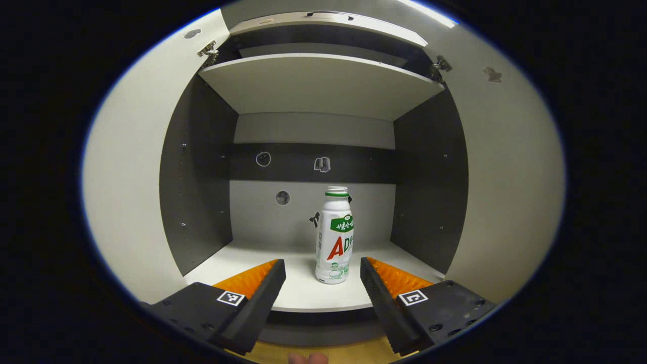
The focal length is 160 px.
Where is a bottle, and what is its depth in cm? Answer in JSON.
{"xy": [333, 237], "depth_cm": 24.5}
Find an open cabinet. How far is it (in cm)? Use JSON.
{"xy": [202, 167], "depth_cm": 27.0}
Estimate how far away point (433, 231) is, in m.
0.278
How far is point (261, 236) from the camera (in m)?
0.425
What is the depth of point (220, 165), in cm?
34.9
